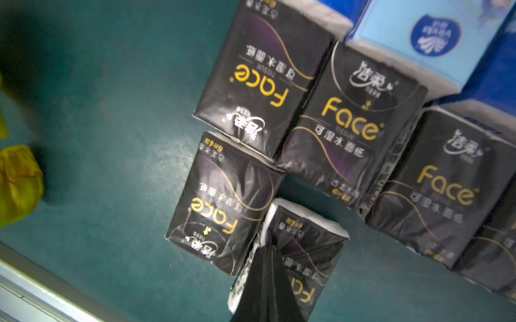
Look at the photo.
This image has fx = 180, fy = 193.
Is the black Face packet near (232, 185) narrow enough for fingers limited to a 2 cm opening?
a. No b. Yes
a. No
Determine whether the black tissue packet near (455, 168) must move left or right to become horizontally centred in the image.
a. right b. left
b. left
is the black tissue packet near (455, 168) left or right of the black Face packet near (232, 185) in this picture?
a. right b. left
a. right
